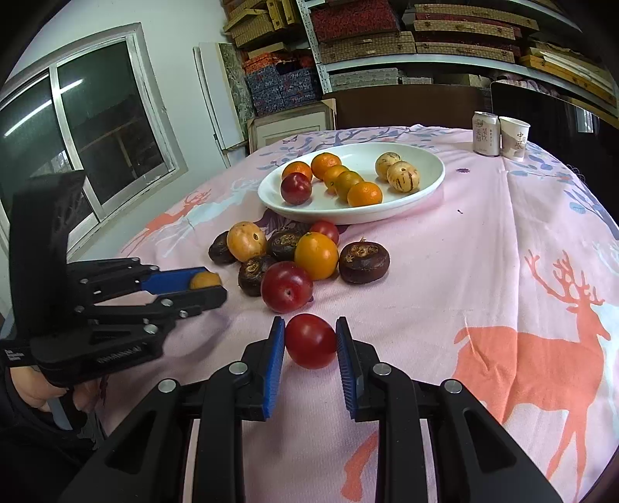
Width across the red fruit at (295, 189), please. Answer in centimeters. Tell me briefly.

3.9 centimetres

